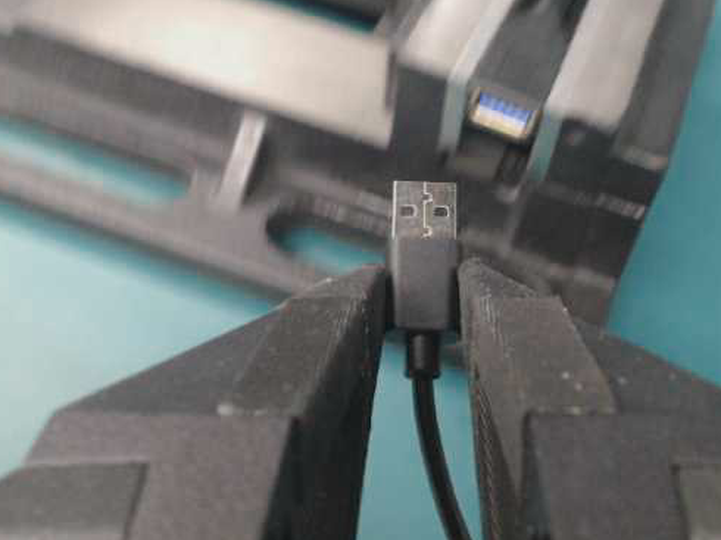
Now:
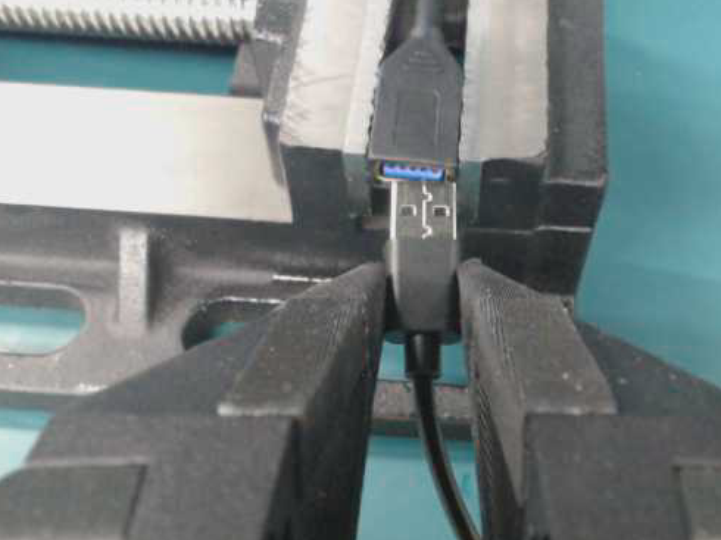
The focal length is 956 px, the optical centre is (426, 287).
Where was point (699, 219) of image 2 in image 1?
out of view
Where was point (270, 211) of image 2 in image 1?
[371, 131]
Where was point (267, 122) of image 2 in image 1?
[390, 53]
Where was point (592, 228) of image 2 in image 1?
[648, 207]
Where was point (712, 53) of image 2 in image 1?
out of view
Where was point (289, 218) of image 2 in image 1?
[385, 141]
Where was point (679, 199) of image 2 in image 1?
out of view
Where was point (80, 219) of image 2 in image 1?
[213, 99]
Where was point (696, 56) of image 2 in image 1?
out of view
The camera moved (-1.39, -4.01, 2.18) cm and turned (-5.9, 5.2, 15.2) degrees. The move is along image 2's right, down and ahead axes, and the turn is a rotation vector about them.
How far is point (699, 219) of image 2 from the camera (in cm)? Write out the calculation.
Same point in image 1: out of view, so can't triangulate
Depth ≈ 26.6 cm
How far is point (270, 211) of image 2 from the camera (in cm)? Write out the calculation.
Same point in image 1: (371, 131)
Lens distortion: small
Without the rotation = (371, 131) rotated by (5.9, -5.2, -15.2) degrees = (228, 59)
Shift in y = 59 − 211 = -152 px
Pixels from centre = 59 − 287 = -228 px
Depth = (focal length × move down − pixels from centre × move ahead) / shift = (956 × (-4.01) − (-228) × 2.18) / (-152) = (-3833.56 − (-497.04)) / (-152) = -3336.52 / (-152) = 22.0 cm
